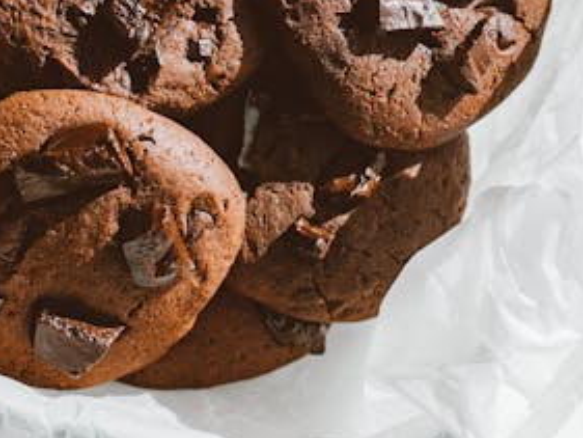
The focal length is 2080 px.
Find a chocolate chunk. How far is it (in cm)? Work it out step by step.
Pixel: (73, 165)
Edge pixels: (15, 185), (123, 148)
Apparent size = sqrt((123 - 15)^2 + (185 - 148)^2) = 114 px
Actual size ≈ 2.2 cm
Depth = focal length * actual size / apparent size = 2080 * 2.2 / 114 = 40.1 cm
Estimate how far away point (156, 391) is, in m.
0.434
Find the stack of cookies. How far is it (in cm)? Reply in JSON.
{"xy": [137, 28], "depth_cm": 41.2}
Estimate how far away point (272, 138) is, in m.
0.435
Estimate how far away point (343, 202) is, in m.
0.426
